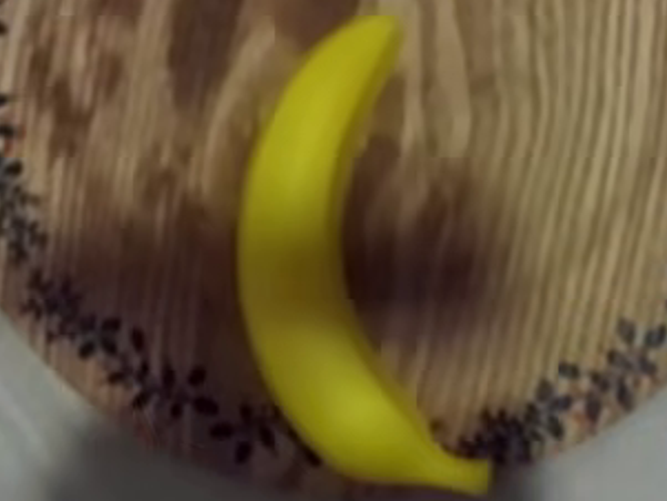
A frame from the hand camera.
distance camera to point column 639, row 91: 11 inches
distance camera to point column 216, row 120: 12 inches
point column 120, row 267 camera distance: 12 inches
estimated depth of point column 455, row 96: 11 inches
